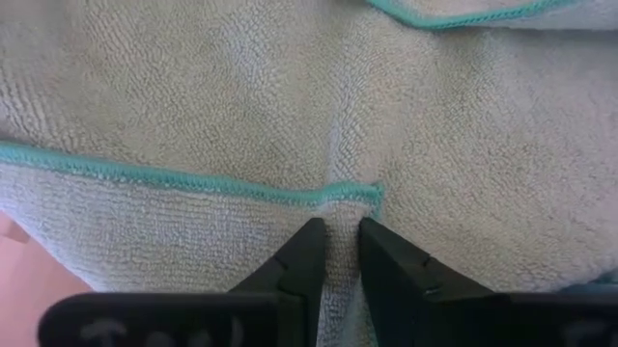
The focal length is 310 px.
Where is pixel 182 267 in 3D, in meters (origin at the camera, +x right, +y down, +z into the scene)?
(-0.040, 0.029, 0.097)

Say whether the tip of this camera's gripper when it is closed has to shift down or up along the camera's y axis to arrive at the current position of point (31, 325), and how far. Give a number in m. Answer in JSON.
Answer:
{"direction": "down", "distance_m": 0.035}

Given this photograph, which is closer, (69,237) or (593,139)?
(69,237)

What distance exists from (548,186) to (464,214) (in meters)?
0.036

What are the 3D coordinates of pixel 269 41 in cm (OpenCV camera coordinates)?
(-1.6, -5.0, 11.7)

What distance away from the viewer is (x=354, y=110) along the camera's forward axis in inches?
4.40

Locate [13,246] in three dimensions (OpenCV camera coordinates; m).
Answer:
(-0.111, 0.026, 0.115)

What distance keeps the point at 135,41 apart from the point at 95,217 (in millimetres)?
63

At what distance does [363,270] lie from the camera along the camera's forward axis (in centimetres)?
9.4

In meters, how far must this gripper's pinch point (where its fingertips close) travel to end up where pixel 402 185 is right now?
0.026

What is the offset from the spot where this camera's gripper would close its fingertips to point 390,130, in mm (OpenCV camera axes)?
(18, -35, 5)

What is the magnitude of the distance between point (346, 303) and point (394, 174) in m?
0.046

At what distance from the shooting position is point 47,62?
10.4 centimetres

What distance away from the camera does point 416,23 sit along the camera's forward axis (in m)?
0.123

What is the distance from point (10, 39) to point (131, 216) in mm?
72

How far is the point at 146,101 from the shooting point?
0.352 ft

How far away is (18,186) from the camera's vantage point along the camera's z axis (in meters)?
0.095

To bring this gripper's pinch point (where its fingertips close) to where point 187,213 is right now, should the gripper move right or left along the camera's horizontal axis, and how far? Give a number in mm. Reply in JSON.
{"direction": "left", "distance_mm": 50}

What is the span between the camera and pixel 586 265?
10.7 cm

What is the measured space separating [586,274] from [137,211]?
15.1 cm

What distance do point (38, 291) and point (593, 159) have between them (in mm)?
213

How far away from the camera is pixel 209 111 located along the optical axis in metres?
0.109

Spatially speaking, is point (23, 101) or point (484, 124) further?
point (484, 124)

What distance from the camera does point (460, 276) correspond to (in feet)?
0.216
